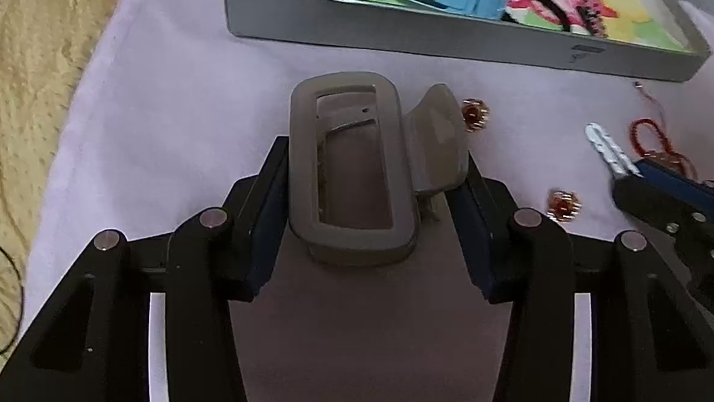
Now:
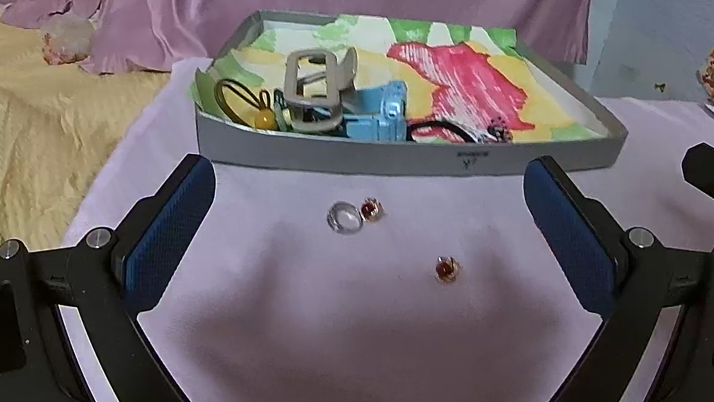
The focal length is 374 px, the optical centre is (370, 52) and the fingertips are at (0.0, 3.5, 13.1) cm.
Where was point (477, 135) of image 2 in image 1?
[570, 15]
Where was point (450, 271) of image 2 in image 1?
[570, 211]
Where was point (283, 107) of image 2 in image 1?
out of view
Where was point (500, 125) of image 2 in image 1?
[594, 8]
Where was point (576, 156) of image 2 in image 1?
[667, 66]
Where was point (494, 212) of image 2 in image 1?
[599, 125]
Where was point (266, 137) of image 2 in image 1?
[334, 5]
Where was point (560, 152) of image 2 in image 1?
[660, 61]
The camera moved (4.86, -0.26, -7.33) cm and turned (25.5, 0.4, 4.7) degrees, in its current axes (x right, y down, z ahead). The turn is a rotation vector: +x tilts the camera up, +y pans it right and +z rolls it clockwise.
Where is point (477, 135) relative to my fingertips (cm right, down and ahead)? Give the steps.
In image 1: (570, 15)
Lens distortion: too large to triangulate
Depth by eye ≈ 29.4 cm
Right of the camera ≈ 8.8 cm
Down from the camera ≈ 6.8 cm
From the fingertips = (right, down, depth) - fingertips = (8.8, 6.8, 29.4) - (0.0, 3.5, 13.1) = (8.8, 3.3, 16.3) cm
Between the fingers? no
